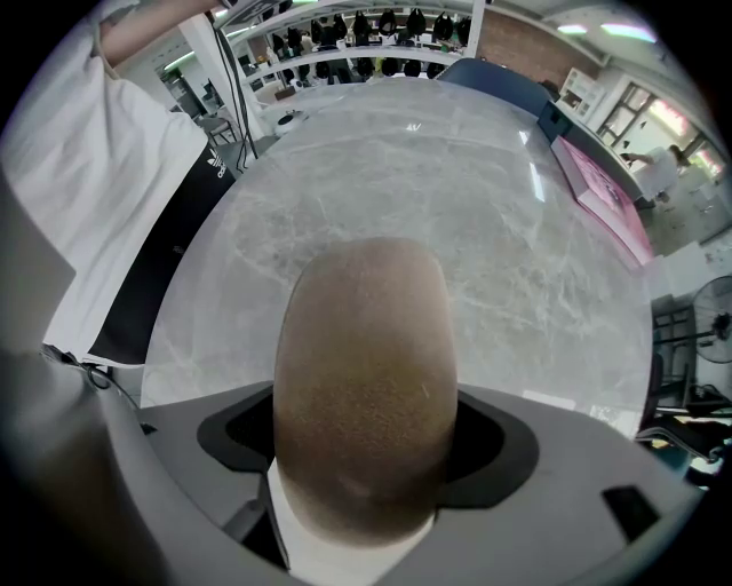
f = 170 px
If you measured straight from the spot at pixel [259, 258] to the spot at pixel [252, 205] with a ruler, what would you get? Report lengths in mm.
Approximately 69 mm.
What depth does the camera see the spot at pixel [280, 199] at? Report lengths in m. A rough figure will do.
Approximately 0.15 m.
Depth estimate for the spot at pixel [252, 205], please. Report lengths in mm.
Approximately 148 mm.
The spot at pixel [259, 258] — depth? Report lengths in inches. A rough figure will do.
Approximately 5 in.
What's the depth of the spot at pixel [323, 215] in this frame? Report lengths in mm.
Approximately 136 mm.
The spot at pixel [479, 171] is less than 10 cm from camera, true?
No.
